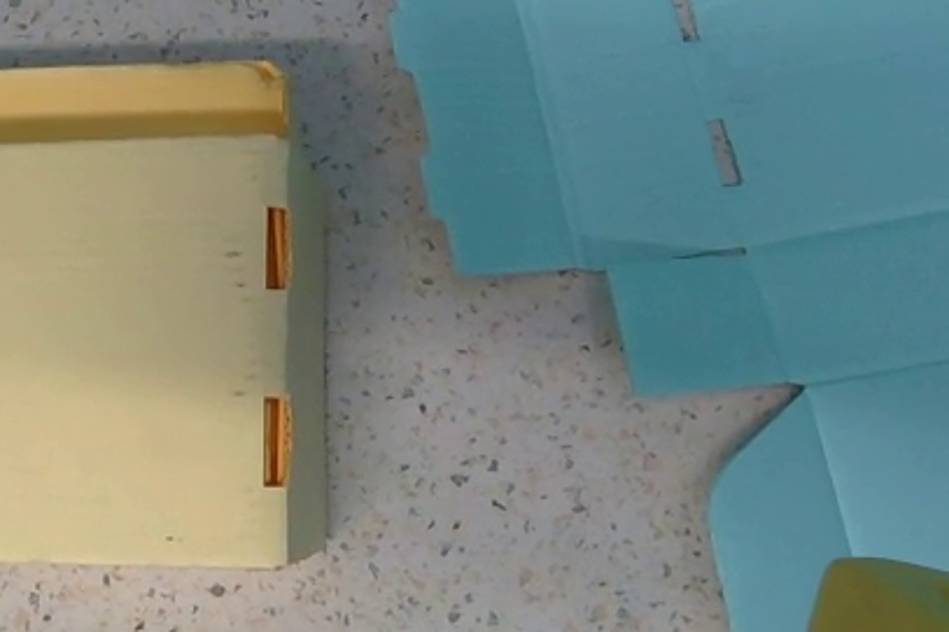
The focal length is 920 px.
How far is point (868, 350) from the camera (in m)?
0.24
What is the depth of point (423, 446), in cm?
24.7
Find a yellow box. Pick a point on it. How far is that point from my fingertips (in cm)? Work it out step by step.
Where the fingertips would meet: pixel (355, 607), depth ≈ 9.3 cm
Yellow box: pixel (15, 316), depth ≈ 22.3 cm
Ahead = object depth - fingertip depth = 22.3 - 9.3 = 13.0 cm
Right of the fingertips ≈ -8.1 cm
Down from the fingertips ≈ -2.3 cm
Straight-line distance = √(ahead² + right² + down²) = √(13.0² + (-8.1)² + (-2.3)²) = 15.5 cm
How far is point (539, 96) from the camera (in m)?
0.26
